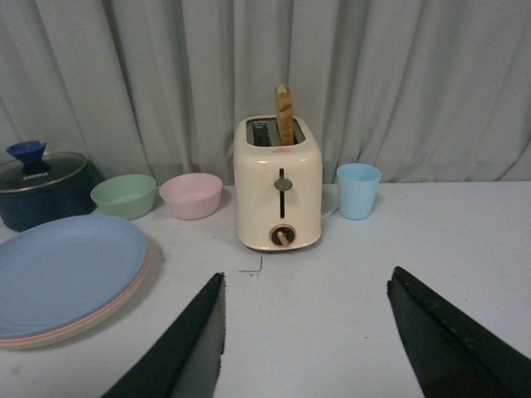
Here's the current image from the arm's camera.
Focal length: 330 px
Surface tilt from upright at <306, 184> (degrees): 5 deg
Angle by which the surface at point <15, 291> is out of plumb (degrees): 86 deg
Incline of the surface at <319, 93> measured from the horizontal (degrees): 86 deg
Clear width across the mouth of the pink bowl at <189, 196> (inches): 4.5 inches
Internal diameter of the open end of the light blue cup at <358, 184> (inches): 2.7 inches
